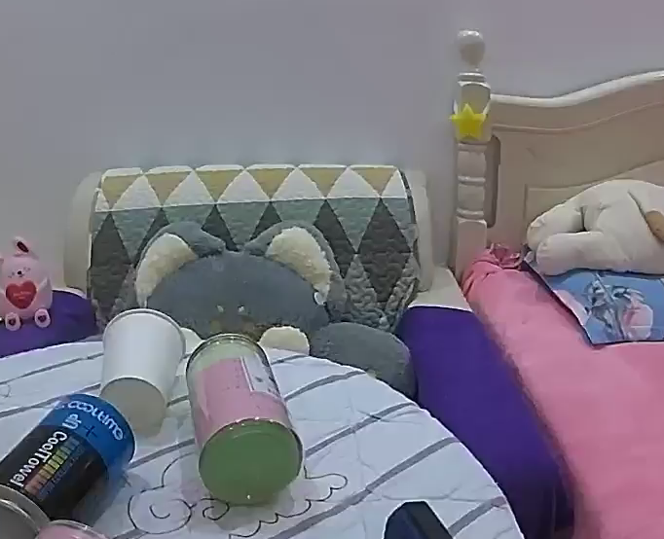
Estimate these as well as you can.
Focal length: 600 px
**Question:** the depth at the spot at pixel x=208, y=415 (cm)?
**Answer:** 36.3 cm from the camera.

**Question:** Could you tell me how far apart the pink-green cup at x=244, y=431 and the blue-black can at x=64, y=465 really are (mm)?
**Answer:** 108 mm or so.

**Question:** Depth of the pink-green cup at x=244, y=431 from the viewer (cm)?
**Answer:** The depth is 34.3 cm.

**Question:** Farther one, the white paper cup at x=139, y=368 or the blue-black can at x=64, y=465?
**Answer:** The white paper cup sits farther back.

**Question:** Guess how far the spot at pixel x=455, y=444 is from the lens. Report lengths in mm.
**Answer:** Looks like 436 mm.

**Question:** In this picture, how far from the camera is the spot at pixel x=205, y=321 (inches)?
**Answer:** Looks like 39.8 in.

